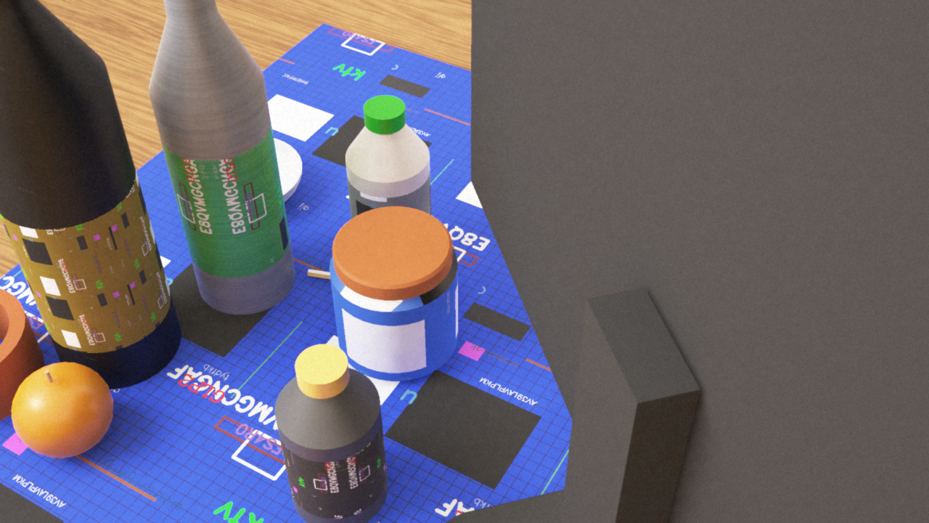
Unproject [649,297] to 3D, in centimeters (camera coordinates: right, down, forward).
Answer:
(7.6, 1.5, 42.4)

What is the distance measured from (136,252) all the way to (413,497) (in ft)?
0.798

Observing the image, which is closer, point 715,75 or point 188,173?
point 715,75

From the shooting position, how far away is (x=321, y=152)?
36.94 inches

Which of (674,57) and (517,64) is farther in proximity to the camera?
(517,64)

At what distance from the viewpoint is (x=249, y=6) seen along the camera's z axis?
2.722 meters

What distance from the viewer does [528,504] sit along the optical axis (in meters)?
0.662

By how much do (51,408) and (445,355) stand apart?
0.266 meters

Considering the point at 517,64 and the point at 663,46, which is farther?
the point at 517,64

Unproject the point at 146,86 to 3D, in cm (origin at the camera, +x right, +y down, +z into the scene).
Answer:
(-75.7, -41.7, 246.3)

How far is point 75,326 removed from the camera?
69.6cm

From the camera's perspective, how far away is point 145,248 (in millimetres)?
692

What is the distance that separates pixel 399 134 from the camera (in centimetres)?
74.8

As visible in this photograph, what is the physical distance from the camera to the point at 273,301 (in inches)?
31.40

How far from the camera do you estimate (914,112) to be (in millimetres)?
236

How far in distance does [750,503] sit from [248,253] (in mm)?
476

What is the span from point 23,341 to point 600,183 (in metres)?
0.458
